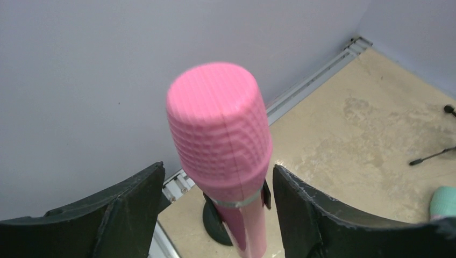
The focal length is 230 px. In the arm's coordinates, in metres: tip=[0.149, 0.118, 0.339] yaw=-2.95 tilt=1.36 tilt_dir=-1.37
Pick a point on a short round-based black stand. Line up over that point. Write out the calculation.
Short round-based black stand: at (215, 230)
Where the gripper would land: (235, 229)
Gap right in the image ~ -0.035 m
Gap up in the image ~ -0.003 m
Image right, in the arm's axes = (cos(yaw), sin(yaw)) = (cos(-2.95), sin(-2.95)) = (-0.982, -0.190)
Image up, in the arm's axes = (-sin(yaw), cos(yaw)) = (0.190, -0.982)
Move = gap right * image right + gap up * image up = -0.035 * (-0.982, -0.190) + (-0.003) * (0.190, -0.982) = (0.034, 0.010) m
Target = tip + move = (0.149, 0.118) + (0.034, 0.010) = (0.183, 0.128) m
Length of the move = sqrt(0.034**2 + 0.010**2) = 0.035 m
Already lined up (within 0.02 m)? 0.035 >= 0.02, so no
